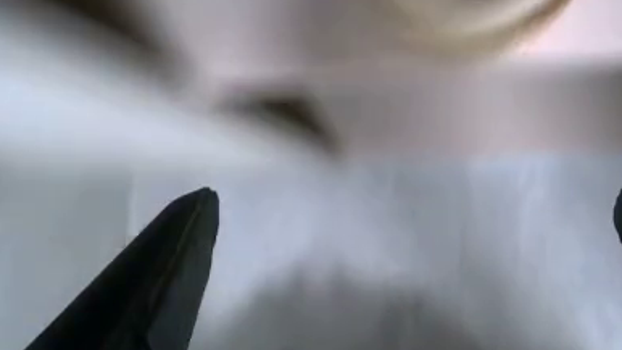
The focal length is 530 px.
Q: At what distance from the camera does the surface at (232, 345) appear?
A: 82.7cm from the camera.
Q: distance the surface at (232, 345) and the surface at (490, 192)
A: Looks like 45.6cm.
Q: The surface at (490, 192) farther than the surface at (139, 136) by?
A: Something like 18.1cm.
Q: Guess how far the surface at (347, 100) is from the lens.
A: About 63.0cm.
